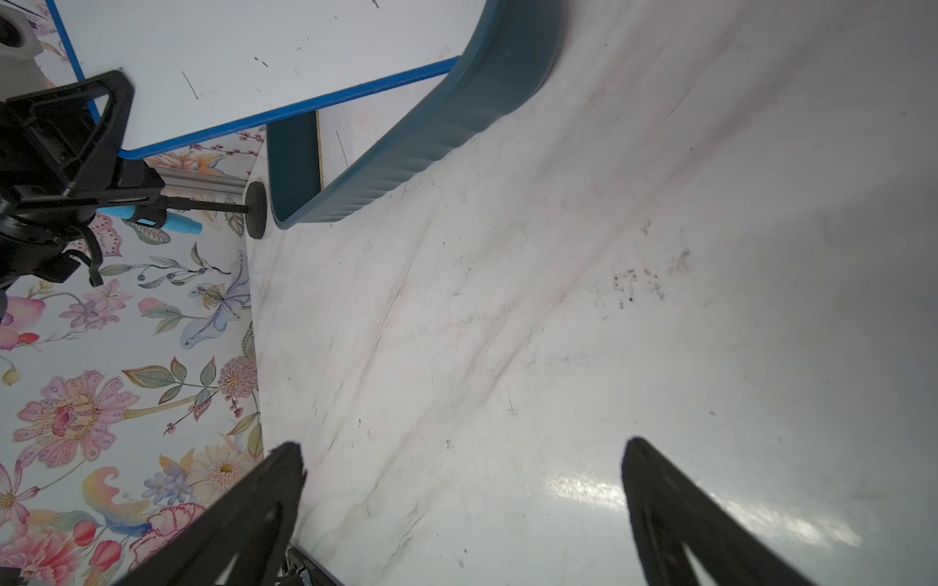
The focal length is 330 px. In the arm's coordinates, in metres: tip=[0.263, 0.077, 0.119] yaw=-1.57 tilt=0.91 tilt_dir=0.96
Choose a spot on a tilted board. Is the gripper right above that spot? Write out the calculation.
Tilted board: at (254, 46)
Going straight down, the gripper lands at: (616, 387)
Gap right in the image ≈ -0.161 m
Gap up in the image ≈ 0.185 m
Image right, in the arm's axes = (cos(yaw), sin(yaw)) = (cos(-1.57), sin(-1.57)) = (0.001, -1.000)
Image up, in the arm's axes = (-sin(yaw), cos(yaw)) = (1.000, 0.001)
Move = gap right * image right + gap up * image up = -0.161 * (0.001, -1.000) + 0.185 * (1.000, 0.001) = (0.185, 0.161) m
New position = tip + move = (0.263, 0.077) + (0.185, 0.161) = (0.448, 0.238) m
Distance to move = sqrt(0.185^2 + 0.161^2) = 0.245 m
Lined up (within 0.02 m)? 0.245 >= 0.02, so no
